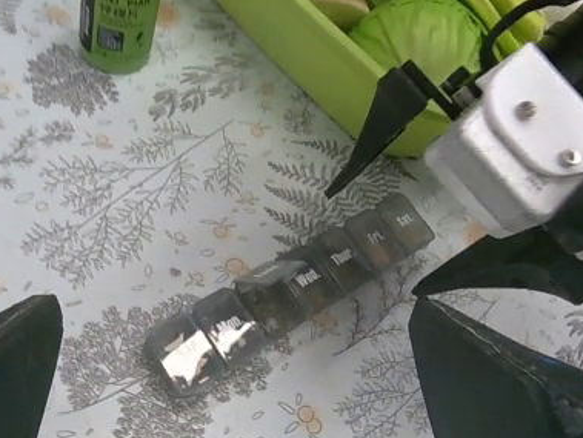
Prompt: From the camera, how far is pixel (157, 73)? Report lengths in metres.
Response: The depth is 0.422 m.

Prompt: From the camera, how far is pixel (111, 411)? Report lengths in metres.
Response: The depth is 0.297 m.

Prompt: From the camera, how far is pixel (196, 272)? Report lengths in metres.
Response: The depth is 0.353 m.

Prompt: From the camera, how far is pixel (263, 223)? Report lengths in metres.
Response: The depth is 0.387 m.

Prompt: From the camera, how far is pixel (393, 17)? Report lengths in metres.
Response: The depth is 0.397 m.

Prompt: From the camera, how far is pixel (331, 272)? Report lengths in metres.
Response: The depth is 0.357 m.

